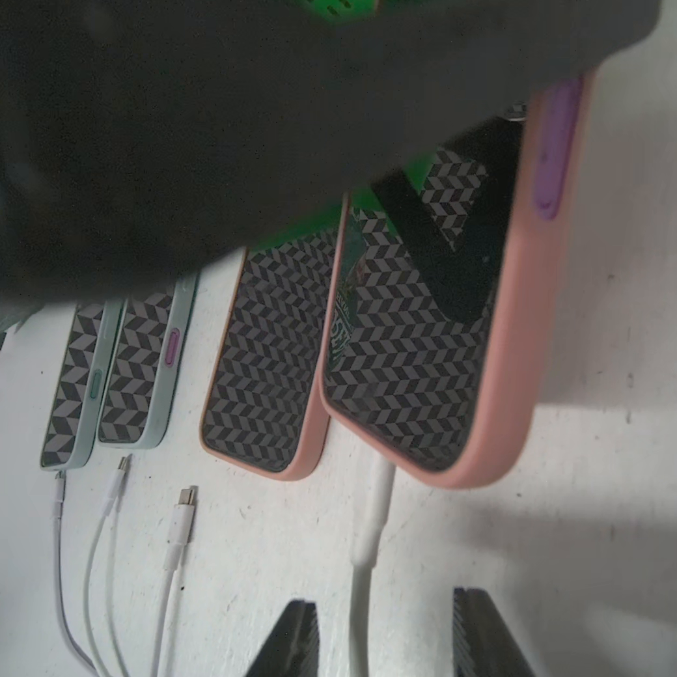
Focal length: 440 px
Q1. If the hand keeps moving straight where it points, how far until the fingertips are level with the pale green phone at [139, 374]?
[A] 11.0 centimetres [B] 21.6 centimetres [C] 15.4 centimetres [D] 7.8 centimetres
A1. [C]

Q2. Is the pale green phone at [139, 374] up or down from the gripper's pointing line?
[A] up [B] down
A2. [B]

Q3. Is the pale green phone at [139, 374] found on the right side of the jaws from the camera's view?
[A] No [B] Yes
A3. [A]

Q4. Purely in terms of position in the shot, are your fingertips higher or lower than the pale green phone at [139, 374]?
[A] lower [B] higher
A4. [A]

